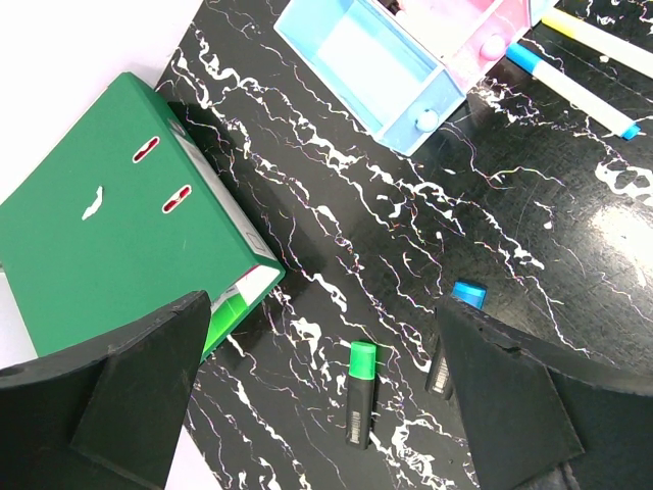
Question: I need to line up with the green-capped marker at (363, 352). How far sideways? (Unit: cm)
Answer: right: 3.6cm

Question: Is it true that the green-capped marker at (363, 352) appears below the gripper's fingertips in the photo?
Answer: yes

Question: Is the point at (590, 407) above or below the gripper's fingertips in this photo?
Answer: below

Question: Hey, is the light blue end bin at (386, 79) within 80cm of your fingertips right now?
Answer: yes

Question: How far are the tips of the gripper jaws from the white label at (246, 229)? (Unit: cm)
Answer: 29.6cm

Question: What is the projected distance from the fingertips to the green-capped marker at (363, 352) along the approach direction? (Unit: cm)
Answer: 9.3cm

